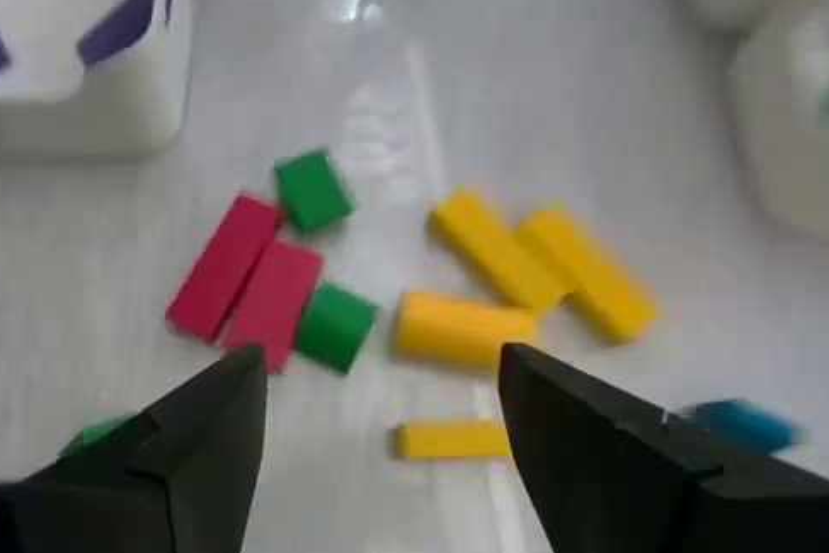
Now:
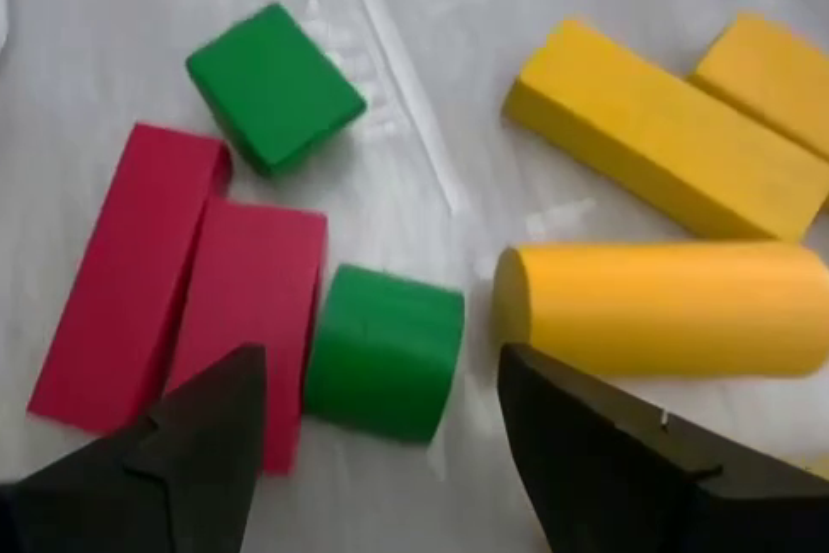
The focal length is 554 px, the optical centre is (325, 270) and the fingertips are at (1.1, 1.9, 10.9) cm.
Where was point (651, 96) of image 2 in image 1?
[495, 233]
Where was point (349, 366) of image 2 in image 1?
[318, 329]
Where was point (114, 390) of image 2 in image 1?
[208, 317]
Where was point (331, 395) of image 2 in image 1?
[306, 341]
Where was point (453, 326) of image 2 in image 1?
[369, 318]
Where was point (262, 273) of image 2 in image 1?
[287, 277]
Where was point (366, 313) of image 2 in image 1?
[332, 306]
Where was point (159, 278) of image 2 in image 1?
[237, 270]
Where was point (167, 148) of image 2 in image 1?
[254, 209]
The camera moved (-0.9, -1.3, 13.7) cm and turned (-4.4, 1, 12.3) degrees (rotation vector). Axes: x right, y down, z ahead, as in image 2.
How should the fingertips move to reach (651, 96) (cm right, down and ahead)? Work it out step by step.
Same point in image 1: (495, 233)
Lens distortion: small
With the camera's turn undone = (495, 233) rotated by (4.4, -1, -12.3) degrees = (470, 156)
Parallax in x = 470 - 651 = -181 px
Pixels from centre = 470 - 325 = 145 px
Depth = (focal length · move right - pixels from centre · move ahead) / parallax = (554 · (-0.9) - 145 · 13.7) / (-181) = (-498.6 - 1986.5) / (-181) = -2485.1 / (-181) = 13.7 cm
Right of the camera = (x - centre x) · depth / focal length = (651 - 325) · 13.7 / 554 = 8.1 cm
Down from the camera = (y - centre y) · depth / focal length = (96 - 270) · 13.7 / 554 = -4.3 cm
Offset = (right, down, depth) - fingertips = (8.1, -4.3, 13.7) - (1.1, 1.9, 10.9) = (7.0, -6.2, 2.8) cm
Would the fingertips close on that exact spot? no
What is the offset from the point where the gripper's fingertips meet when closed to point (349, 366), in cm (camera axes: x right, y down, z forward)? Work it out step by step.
Same point in image 1: (318, 329)
Lens distortion: small
With the camera's turn undone = (318, 329) rotated by (4.4, -1, -12.3) degrees = (317, 288)
Parallax in y = 288 - 366 = -78 px
Pixels from centre = 288 - 270 = 18 px
Depth = (focal length · move down - pixels from centre · move ahead) / parallax = (554 · (-1.3) - 18 · 13.7) / (-78) = (-720.2 - 246.6) / (-78) = -966.8 / (-78) = 12.4 cm
Right of the camera = (x - centre x) · depth / focal length = (349 - 325) · 12.4 / 554 = 0.5 cm
Down from the camera = (y - centre y) · depth / focal length = (366 - 270) · 12.4 / 554 = 2.1 cm
Offset = (right, down, depth) - fingertips = (0.5, 2.1, 12.4) - (1.1, 1.9, 10.9) = (-0.6, 0.2, 1.5) cm
Would the fingertips close on that exact spot? maybe
